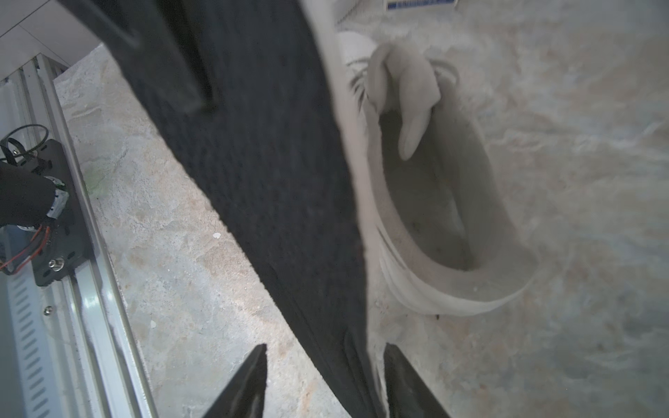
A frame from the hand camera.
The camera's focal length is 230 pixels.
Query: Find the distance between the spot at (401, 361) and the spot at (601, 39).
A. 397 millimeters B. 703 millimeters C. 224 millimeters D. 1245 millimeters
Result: A
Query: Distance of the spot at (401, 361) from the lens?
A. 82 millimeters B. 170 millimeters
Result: A
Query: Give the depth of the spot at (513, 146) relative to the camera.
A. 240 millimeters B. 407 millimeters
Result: A
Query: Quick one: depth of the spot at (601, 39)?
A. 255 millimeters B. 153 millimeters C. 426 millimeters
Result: A
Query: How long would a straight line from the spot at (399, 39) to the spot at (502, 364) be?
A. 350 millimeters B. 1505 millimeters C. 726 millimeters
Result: A
